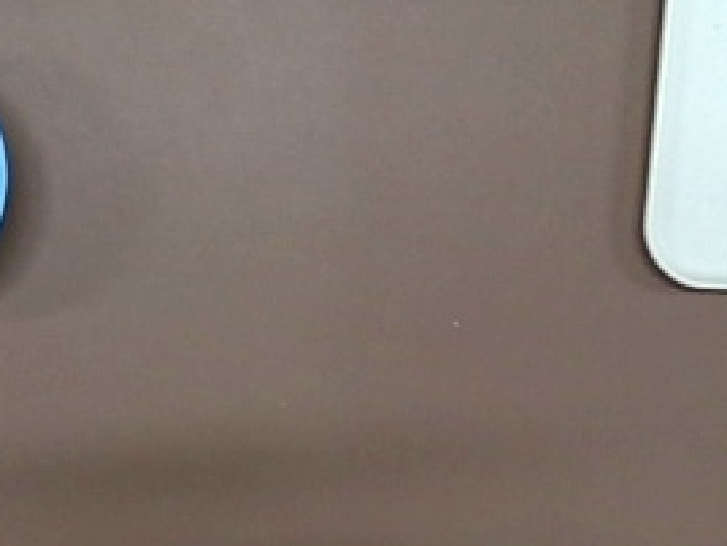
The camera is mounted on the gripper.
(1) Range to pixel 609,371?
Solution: Approx. 58.1 centimeters.
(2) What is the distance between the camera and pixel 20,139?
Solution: Approx. 53.0 centimeters.
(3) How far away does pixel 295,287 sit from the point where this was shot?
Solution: Approx. 55.5 centimeters.
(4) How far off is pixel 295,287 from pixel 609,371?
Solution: Approx. 17.4 centimeters.
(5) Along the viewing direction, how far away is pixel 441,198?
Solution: Approx. 56.5 centimeters.
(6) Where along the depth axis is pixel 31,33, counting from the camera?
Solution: Approx. 53.0 centimeters.
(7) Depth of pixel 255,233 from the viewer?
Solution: Approx. 55.1 centimeters.
